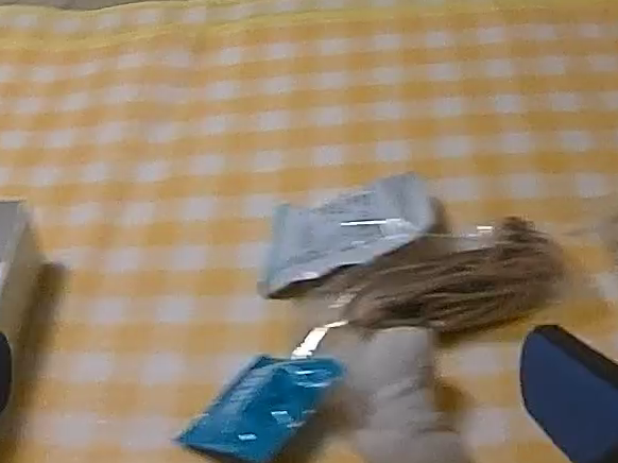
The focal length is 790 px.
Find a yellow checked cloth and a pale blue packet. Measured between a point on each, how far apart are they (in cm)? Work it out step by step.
Yellow checked cloth: at (151, 134), depth ~ 53.9 cm
Pale blue packet: at (375, 221), depth ~ 40.2 cm
Gap across the image ~ 14.4 cm
Depth gap = 53.9 - 40.2 = 13.7 cm
Total distance = sqrt(gap across the image**2 + depth gap**2) = sqrt(14.4**2 + 13.7**2) = 19.9 cm
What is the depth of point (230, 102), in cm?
54.9
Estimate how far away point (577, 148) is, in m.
0.46
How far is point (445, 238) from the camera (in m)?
0.40
